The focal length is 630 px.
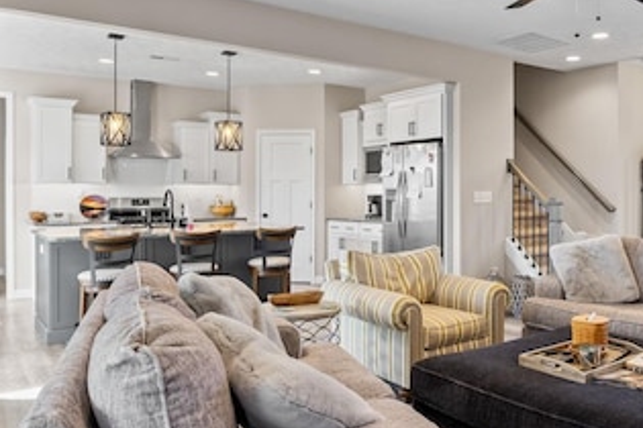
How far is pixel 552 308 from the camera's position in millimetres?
4079

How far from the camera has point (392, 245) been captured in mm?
7337

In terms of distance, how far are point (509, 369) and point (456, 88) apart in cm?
421

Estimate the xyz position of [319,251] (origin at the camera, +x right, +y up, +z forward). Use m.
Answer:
(0.02, -0.54, 8.93)

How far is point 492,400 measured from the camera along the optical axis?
2429mm

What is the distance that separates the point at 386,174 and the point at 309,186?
176 cm

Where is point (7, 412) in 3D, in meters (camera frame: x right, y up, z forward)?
(-1.75, -1.14, 3.90)

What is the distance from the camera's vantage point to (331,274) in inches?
177

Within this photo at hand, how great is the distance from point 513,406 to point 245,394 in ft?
3.79

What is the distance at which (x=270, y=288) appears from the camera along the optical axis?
6.64m

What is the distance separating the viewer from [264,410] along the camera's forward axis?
1683mm

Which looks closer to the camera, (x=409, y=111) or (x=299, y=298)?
(x=299, y=298)

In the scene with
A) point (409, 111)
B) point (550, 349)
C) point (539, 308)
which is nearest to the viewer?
point (550, 349)

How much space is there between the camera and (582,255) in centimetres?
422

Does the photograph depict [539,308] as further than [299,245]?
No

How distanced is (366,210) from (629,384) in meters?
6.81

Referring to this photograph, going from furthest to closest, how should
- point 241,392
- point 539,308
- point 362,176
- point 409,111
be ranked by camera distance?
1. point 362,176
2. point 409,111
3. point 539,308
4. point 241,392

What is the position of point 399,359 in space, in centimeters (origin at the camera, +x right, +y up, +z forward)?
(46, -85, 361)

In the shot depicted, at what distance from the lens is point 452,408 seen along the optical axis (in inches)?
104

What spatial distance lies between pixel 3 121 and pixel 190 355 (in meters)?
10.2

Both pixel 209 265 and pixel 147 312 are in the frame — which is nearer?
pixel 147 312

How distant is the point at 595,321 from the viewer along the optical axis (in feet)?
8.51

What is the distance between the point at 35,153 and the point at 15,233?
98cm
